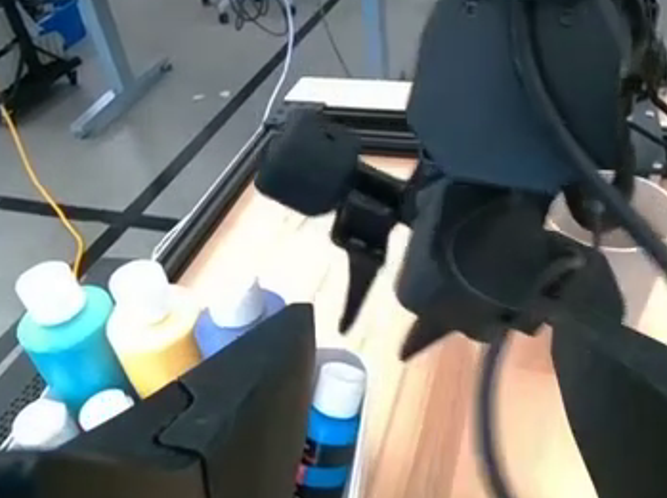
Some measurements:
Which border of the frame, left or right, lies furthest from the tall white cup?
a: right
b: left
b: left
Coming at the tall white cup from the same side as the blue bottle @ <60, 331>: is that the left or right in the camera image?
a: right
b: left
b: left
Suppose the robot wants the blue bottle @ <60, 331> dead centre in its view. Should it rotate the camera left or right?
a: left
b: right
a: left
Which way does the yellow bottle @ <150, 329> travel if it's shoved outward, away from the photo's middle, right or left?
a: right
b: left
b: left
